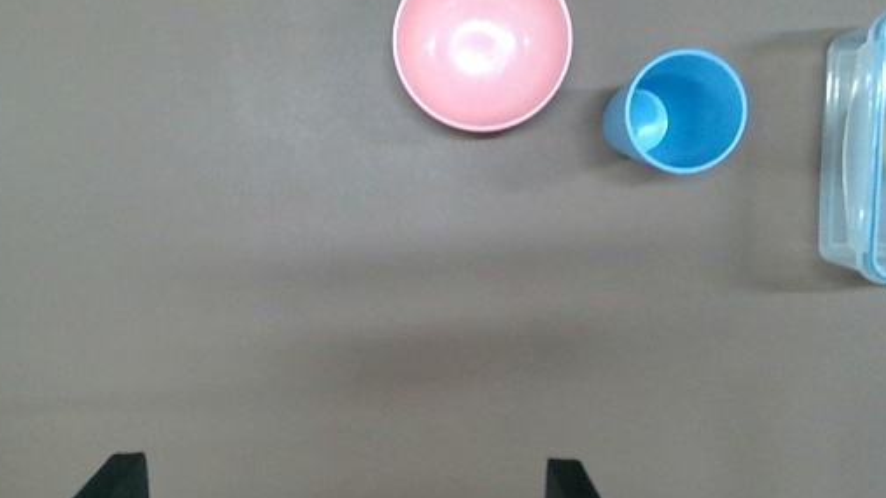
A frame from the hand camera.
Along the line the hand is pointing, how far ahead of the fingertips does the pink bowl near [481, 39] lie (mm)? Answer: 408 millimetres
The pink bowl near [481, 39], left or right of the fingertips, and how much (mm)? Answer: right: 83 millimetres
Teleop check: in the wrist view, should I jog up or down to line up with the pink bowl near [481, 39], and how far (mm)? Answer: up: 166 millimetres
